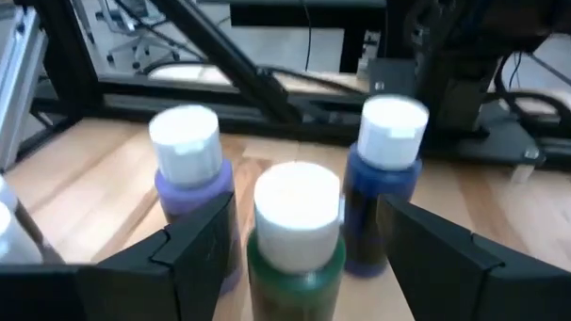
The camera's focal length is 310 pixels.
Prompt: What lateral and vertical jog brings the TCP onto the line toward the purple bottle at (189, 174)? In cm, please. Round it.
Response: left: 5, up: 1

Prompt: gripper pushed 5.3 centimeters where it points... still short of the blue bottle at (384, 184)?
Response: no

Prompt: I need to know whether the green-bodied bottle at (297, 229) is less than 1 centimeter from the hand's fingertips.
Response: no

Prompt: Would lining up on the blue bottle at (384, 184) mean heading right?
Response: yes

